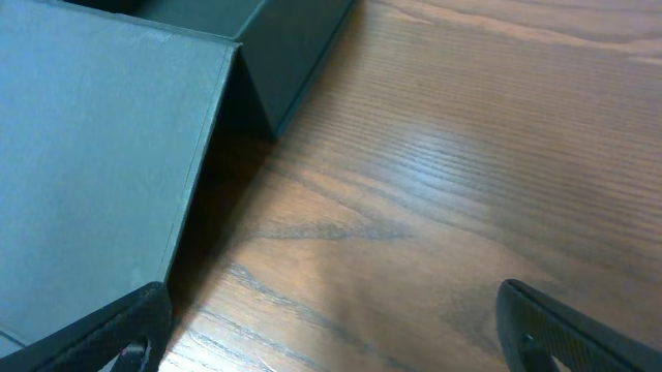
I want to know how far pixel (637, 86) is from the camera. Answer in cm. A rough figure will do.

22 cm.

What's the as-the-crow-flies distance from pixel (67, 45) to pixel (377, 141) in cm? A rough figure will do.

18 cm.

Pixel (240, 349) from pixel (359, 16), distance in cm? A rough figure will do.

26 cm.

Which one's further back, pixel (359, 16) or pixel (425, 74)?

Pixel (359, 16).

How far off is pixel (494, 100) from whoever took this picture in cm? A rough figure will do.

23 cm.

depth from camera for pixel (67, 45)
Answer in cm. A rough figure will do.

17 cm.

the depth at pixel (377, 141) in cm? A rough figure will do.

22 cm.

